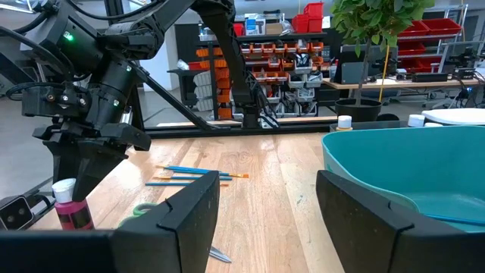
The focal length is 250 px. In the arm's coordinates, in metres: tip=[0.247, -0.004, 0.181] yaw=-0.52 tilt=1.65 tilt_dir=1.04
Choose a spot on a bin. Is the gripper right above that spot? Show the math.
Bin: at (423, 173)
Going straight down, the gripper lands: below the image
Offset right in the image ≈ 0.263 m
Offset up in the image ≈ 0.246 m
Image right, in the arm's axes = (cos(yaw), sin(yaw)) = (cos(-0.52), sin(-0.52)) = (0.868, -0.497)
Image up, in the arm's axes = (-sin(yaw), cos(yaw)) = (0.497, 0.868)
Move = offset right × image right + offset up × image up = 0.263 × (0.868, -0.497) + 0.246 × (0.497, 0.868) = (0.351, 0.083) m
Target = tip + move = (0.247, -0.004) + (0.351, 0.083) = (0.598, 0.079) m
Distance to move = √(0.351² + 0.083²) = 0.361 m
Lined up (within 0.02 m)? 0.361 ≥ 0.02, so no
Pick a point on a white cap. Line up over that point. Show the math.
White cap: at (63, 186)
Going straight down, the gripper lands: below the image
Offset right in the image ≈ -0.236 m
Offset up in the image ≈ 0.173 m
Image right, in the arm's axes = (cos(yaw), sin(yaw)) = (cos(-0.52), sin(-0.52)) = (0.868, -0.497)
Image up, in the arm's axes = (-sin(yaw), cos(yaw)) = (0.497, 0.868)
Move = offset right × image right + offset up × image up = -0.236 × (0.868, -0.497) + 0.173 × (0.497, 0.868) = (-0.119, 0.267) m
Target = tip + move = (0.247, -0.004) + (-0.119, 0.267) = (0.128, 0.263) m
Distance to move = √((-0.119)² + 0.267²) = 0.292 m
Lined up to begin with (within 0.02 m)? 0.292 ≥ 0.02, so no
